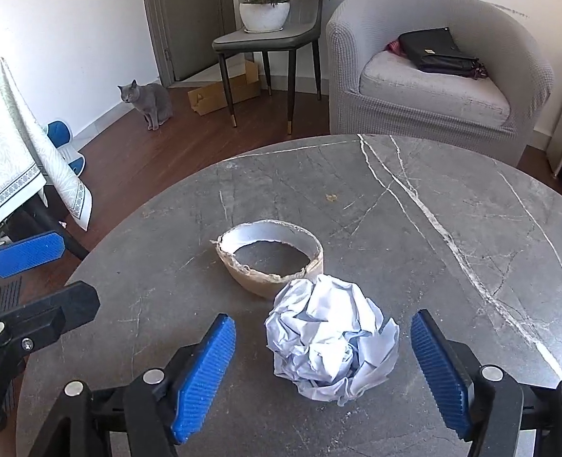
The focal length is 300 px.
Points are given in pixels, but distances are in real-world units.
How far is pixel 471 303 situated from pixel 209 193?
190 millimetres

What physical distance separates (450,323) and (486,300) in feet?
0.094

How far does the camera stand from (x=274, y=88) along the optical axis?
64.61 inches

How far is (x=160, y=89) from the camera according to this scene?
144.5 centimetres

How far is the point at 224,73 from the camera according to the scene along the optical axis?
1.212 m

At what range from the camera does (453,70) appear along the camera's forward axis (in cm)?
78.4

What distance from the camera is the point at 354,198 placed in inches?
7.87

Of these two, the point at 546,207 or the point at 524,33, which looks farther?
the point at 524,33

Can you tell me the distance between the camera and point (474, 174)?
0.206m

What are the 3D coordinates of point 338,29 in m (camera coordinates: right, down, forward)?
(0.140, -0.561, 0.693)

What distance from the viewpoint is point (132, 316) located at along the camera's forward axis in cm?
15.5

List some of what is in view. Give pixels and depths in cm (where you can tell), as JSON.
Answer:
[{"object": "crumpled white paper ball", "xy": [330, 341], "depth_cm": 9.8}, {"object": "grey armchair", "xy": [435, 77], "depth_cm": 76.7}, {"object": "round grey marble table", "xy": [445, 248], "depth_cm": 16.2}, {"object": "grey cat", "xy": [150, 99], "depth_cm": 138.6}, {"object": "potted plant", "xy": [269, 9], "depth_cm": 99.3}, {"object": "torn cardboard tape ring", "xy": [272, 258]}]

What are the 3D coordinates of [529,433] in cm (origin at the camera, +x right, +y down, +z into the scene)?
(11.5, 10.0, 7.9)

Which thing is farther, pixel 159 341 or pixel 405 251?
pixel 405 251

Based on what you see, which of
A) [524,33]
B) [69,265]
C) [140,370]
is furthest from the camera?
[69,265]

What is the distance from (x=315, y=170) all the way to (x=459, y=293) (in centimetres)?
13.6

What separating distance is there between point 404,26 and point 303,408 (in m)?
1.328

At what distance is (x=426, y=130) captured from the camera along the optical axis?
812 millimetres
